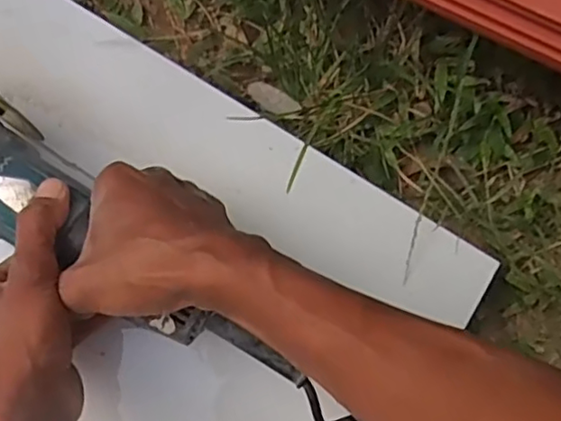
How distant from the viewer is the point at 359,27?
1.899 feet

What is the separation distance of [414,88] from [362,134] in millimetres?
68

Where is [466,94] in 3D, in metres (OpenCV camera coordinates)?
(0.169, -0.106, 0.566)

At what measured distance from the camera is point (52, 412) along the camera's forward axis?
13.20 inches

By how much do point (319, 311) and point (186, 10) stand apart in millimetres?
404

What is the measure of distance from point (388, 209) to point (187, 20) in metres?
0.28

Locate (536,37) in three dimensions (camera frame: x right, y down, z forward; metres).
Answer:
(0.178, -0.121, 0.438)

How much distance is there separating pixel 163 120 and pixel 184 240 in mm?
195

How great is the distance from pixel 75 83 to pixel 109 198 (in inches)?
6.99

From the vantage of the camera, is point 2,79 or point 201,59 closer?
point 2,79

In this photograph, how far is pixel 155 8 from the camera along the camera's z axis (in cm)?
60.7

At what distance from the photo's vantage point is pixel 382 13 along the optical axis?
0.58 m

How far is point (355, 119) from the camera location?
55.8 centimetres

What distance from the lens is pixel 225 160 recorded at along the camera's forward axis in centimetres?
49.0

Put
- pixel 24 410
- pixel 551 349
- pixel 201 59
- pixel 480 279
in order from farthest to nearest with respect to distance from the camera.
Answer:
pixel 201 59 > pixel 551 349 > pixel 480 279 > pixel 24 410

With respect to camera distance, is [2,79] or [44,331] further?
[2,79]

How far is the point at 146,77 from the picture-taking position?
50.3cm

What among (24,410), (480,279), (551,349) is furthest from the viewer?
(551,349)

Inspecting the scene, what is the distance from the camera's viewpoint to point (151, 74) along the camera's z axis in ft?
1.65

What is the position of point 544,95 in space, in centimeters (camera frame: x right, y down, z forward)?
(23.9, -10.5, 56.8)

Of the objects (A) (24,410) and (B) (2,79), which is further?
(B) (2,79)

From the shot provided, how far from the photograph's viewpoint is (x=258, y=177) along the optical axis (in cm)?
48.9
